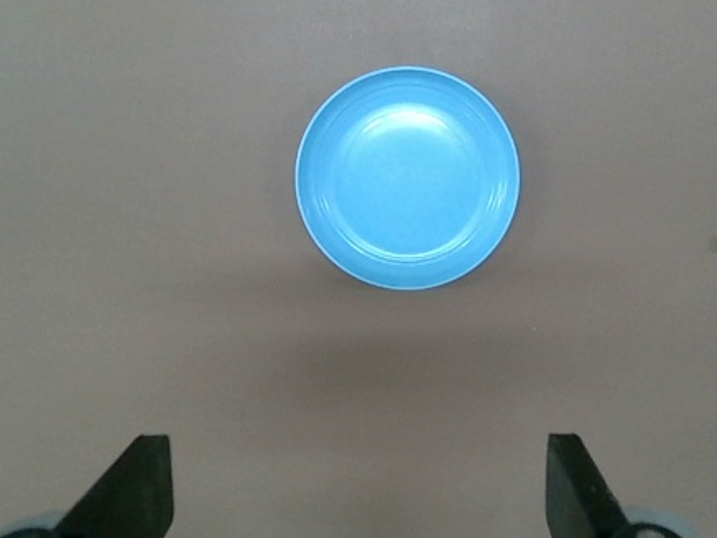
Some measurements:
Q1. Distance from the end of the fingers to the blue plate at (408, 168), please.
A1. Roughly 42.6cm.

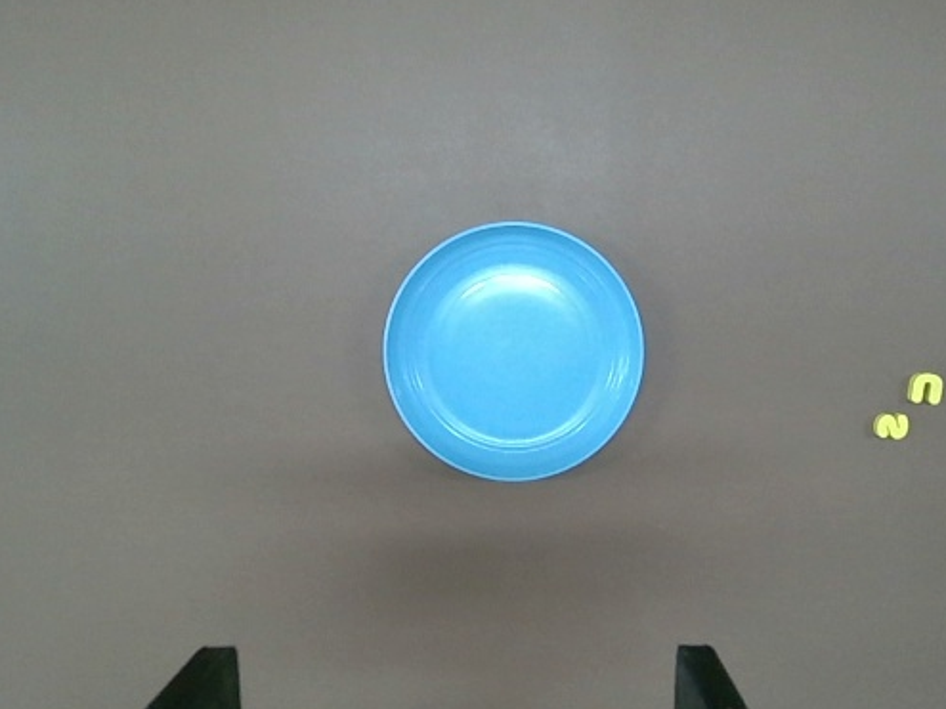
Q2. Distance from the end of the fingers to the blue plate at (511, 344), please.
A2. Roughly 42.6cm.

